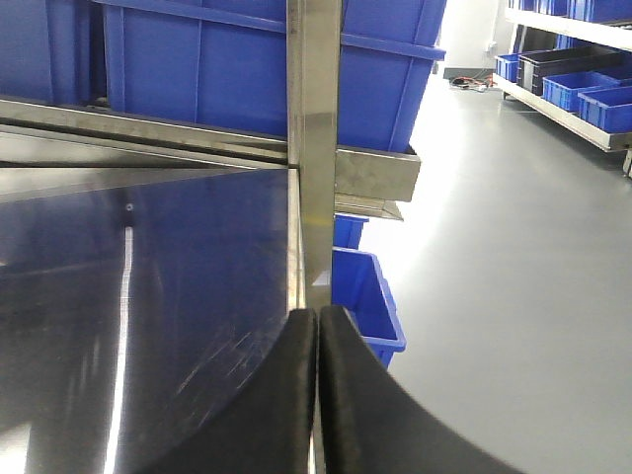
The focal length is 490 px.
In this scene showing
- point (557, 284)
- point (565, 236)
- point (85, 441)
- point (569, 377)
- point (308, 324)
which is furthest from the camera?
point (565, 236)

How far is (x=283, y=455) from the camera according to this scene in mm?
61

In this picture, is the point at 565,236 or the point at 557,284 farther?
the point at 565,236

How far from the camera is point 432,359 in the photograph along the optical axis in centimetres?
145.8

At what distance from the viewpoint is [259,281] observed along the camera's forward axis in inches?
16.17

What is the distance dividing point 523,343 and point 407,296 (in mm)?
398

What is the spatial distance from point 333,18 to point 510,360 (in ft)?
4.03

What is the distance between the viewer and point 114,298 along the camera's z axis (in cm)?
37.7

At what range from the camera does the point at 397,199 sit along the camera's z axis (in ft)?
2.42

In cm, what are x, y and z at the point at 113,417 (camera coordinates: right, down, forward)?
(-11.4, 11.0, 27.7)

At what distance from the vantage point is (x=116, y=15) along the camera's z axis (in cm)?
64.7

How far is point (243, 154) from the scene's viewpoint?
26.91 inches

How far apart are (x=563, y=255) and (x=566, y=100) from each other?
1610mm

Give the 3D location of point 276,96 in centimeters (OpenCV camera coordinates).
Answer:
(-5.7, -18.0, 70.2)

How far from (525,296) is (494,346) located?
0.33 metres

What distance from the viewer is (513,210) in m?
2.38

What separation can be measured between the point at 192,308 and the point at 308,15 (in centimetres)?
36.8

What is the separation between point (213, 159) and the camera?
67.0 centimetres

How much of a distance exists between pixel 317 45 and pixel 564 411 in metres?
1.19

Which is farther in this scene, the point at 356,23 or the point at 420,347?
the point at 420,347

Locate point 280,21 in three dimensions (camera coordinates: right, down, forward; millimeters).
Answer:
(-48, -266, 650)

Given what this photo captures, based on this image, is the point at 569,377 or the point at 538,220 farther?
the point at 538,220

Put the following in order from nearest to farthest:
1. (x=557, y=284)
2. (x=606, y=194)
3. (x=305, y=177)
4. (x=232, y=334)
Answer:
1. (x=232, y=334)
2. (x=305, y=177)
3. (x=557, y=284)
4. (x=606, y=194)
